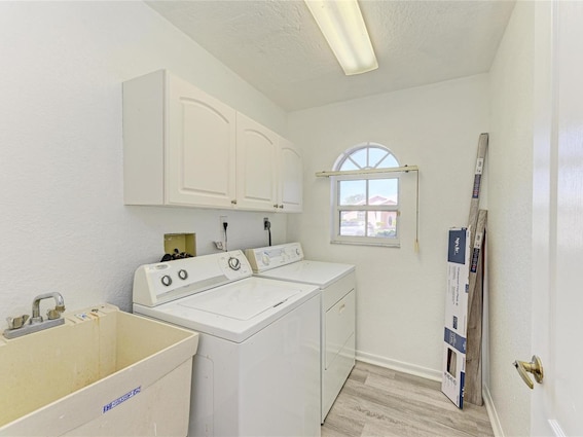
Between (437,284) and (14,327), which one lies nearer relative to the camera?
(14,327)

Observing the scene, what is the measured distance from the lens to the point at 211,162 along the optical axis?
60.7 inches

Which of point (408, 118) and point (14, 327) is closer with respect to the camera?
point (14, 327)

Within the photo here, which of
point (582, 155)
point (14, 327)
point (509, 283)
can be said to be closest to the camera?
point (582, 155)

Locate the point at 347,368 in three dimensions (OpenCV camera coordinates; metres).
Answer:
(0.49, 1.29, 2.16)

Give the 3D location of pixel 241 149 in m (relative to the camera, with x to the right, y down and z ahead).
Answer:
(-0.34, -0.48, 1.78)

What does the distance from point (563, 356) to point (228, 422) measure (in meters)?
1.12

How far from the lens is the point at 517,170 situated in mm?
1309

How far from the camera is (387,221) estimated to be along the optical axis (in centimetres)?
243

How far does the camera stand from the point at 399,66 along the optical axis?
1952 mm

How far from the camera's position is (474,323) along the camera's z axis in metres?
1.86

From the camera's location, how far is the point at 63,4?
122 centimetres

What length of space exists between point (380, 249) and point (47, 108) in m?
2.41

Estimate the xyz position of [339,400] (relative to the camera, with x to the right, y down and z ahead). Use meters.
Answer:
(0.38, 1.40, 1.94)

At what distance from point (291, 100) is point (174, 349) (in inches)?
94.4

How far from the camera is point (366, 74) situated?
2076mm

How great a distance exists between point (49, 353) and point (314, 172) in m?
2.31

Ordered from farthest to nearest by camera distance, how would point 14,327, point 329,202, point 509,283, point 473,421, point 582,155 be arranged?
point 329,202
point 473,421
point 509,283
point 14,327
point 582,155

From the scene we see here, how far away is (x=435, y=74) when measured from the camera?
2038mm

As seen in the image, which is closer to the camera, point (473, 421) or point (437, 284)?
point (473, 421)

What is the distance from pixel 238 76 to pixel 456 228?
2.25 metres

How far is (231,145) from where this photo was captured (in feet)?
5.58

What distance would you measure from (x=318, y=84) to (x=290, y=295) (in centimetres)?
185
